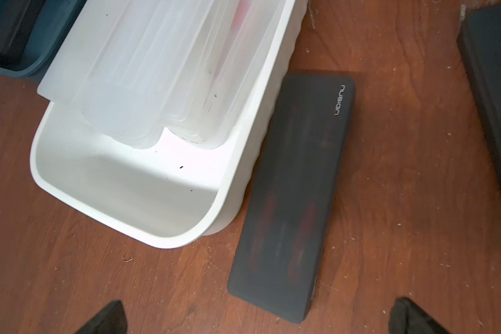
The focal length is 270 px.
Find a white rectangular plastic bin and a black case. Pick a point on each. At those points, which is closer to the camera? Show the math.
White rectangular plastic bin: pixel (165, 192), depth ≈ 29.6 cm
Black case: pixel (272, 275), depth ≈ 21.7 cm
Depths: 21.7 < 29.6
Closer: black case
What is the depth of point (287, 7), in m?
0.223
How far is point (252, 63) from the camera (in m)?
0.286
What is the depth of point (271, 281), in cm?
21.6
